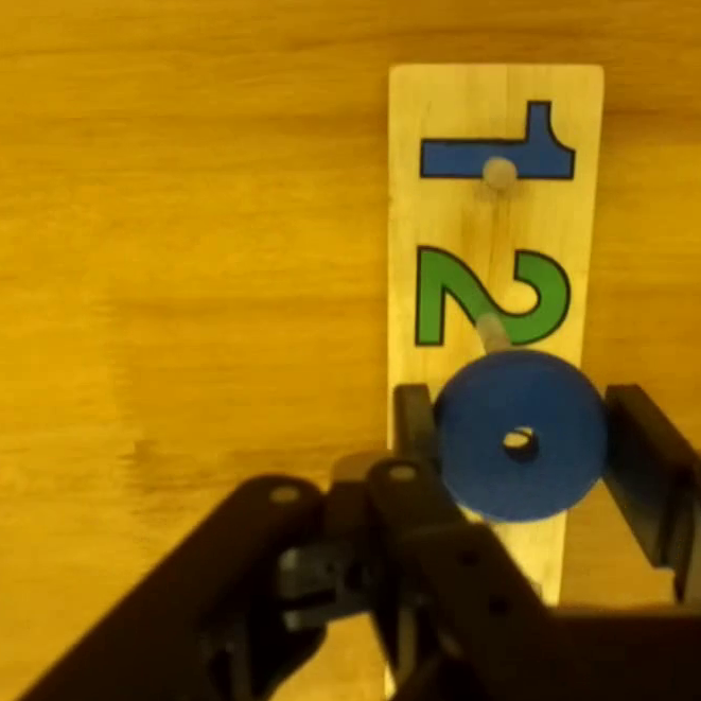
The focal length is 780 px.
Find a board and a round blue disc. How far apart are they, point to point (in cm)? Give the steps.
Board: pixel (492, 85), depth: about 20.0 cm
Round blue disc: pixel (520, 393), depth: about 15.9 cm
Gap in the image plane: about 7.7 cm
Depth gap = 20.0 - 15.9 = 4.1 cm
Total distance = sqrt(gap in the image plane^2 + depth gap^2) = sqrt(7.7^2 + 4.1^2) = 8.7 cm
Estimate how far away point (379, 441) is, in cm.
23.4
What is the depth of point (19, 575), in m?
0.250
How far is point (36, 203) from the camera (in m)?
0.213
